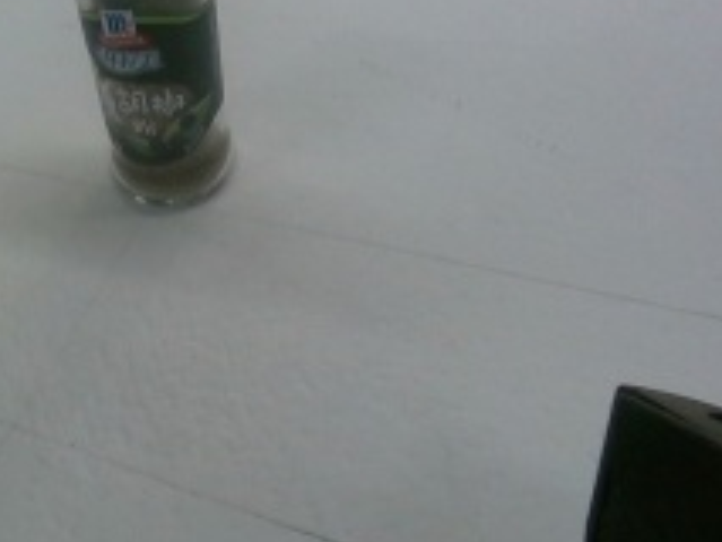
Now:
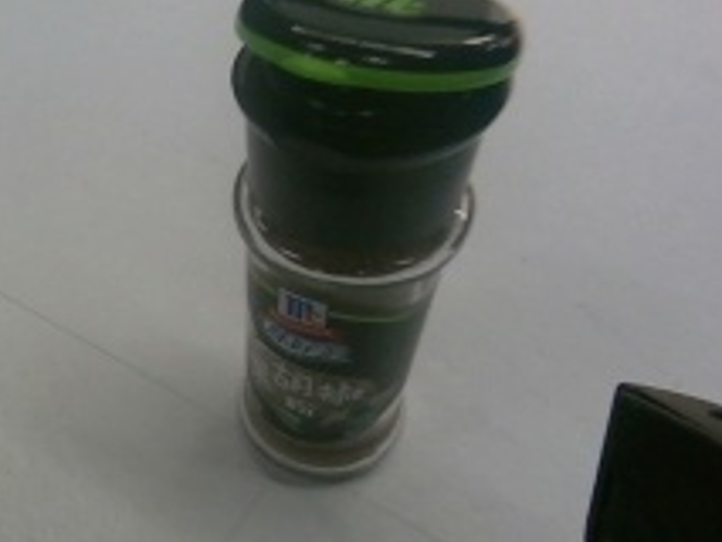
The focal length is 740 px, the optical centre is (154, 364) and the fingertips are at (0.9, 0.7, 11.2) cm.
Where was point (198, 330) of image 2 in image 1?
[70, 133]
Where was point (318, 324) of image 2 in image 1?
[131, 33]
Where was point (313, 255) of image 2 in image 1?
out of view
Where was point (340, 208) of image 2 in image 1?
out of view
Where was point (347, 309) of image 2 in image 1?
[149, 12]
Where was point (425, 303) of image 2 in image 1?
[211, 4]
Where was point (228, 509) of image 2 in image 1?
[115, 240]
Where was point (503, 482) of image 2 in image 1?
[317, 179]
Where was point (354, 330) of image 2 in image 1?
[160, 34]
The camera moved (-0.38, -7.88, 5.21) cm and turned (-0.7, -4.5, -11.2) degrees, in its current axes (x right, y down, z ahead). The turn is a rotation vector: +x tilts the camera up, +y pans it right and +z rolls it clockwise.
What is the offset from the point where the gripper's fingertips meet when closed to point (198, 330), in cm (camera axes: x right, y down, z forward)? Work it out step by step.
Match in image 1: (70, 133)
Lens distortion: small
Without the rotation = (70, 133) rotated by (0.7, 4.5, 11.2) degrees = (175, 118)
Disparity in y = 118 - 330 = -212 px
Pixels from centre = 118 - 364 = -246 px
Depth = (focal length * move down - pixels from centre * move ahead) / disparity = (740 * (-7.88) - (-246) * 5.21) / (-212) = (-5831.2 - (-1281.66)) / (-212) = -4549.54 / (-212) = 21.5 cm
Right of the camera = (x - centre x) * depth / focal length = (198 - 154) * 21.5 / 740 = 1.3 cm
Down from the camera = (y - centre y) * depth / focal length = (330 - 364) * 21.5 / 740 = -1.0 cm
Offset = (right, down, depth) - fingertips = (1.3, -1.0, 21.5) - (0.9, 0.7, 11.2) = (0.4, -1.7, 10.3) cm
Is that point where the fingertips would close? no
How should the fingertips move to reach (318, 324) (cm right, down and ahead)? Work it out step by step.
Match in image 1: (131, 33)
Lens distortion: small
Without the rotation = (131, 33) rotated by (0.7, 4.5, 11.2) degrees = (255, 28)
Disparity in y = 28 - 324 = -296 px
Pixels from centre = 28 - 364 = -336 px
Depth = (focal length * move down - pixels from centre * move ahead) / disparity = (740 * (-7.88) - (-336) * 5.21) / (-296) = (-5831.2 - (-1750.56)) / (-296) = -4080.64 / (-296) = 13.8 cm
Right of the camera = (x - centre x) * depth / focal length = (318 - 154) * 13.8 / 740 = 3.1 cm
Down from the camera = (y - centre y) * depth / focal length = (324 - 364) * 13.8 / 740 = -0.7 cm
Offset = (right, down, depth) - fingertips = (3.1, -0.7, 13.8) - (0.9, 0.7, 11.2) = (2.2, -1.4, 2.6) cm
Is that point where the fingertips would close? no
